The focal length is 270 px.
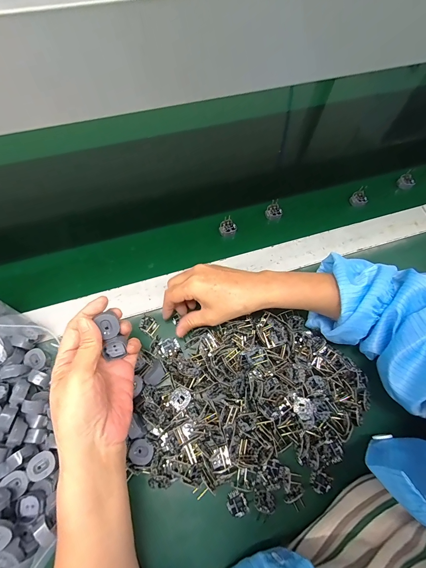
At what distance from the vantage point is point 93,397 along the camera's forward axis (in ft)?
0.765

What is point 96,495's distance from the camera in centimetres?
22.5

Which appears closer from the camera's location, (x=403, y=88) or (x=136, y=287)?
(x=136, y=287)

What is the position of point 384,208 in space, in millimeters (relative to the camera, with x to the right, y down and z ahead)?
(332, -146, 521)

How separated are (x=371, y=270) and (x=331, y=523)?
0.876 feet

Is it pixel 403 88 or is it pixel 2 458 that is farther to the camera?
pixel 403 88

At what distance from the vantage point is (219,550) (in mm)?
285

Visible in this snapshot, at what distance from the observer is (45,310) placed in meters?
0.378

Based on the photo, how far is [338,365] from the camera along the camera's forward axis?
35.6cm

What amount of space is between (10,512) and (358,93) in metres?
1.335

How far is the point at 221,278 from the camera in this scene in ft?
1.034

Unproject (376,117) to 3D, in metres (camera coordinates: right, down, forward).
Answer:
(0.582, -0.593, 0.958)

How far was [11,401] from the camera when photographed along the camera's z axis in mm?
308

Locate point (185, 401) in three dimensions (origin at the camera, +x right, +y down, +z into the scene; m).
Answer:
(-0.033, 0.139, 0.317)

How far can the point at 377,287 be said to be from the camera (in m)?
0.301

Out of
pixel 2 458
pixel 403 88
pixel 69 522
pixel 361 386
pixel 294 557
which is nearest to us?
pixel 69 522

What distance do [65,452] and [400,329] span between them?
0.350 meters

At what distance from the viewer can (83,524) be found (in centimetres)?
21.9

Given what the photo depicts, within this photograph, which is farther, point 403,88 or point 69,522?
point 403,88

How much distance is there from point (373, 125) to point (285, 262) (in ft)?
3.001

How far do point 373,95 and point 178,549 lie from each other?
1.268m

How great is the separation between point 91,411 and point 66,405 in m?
0.020

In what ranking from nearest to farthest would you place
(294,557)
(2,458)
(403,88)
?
1. (294,557)
2. (2,458)
3. (403,88)
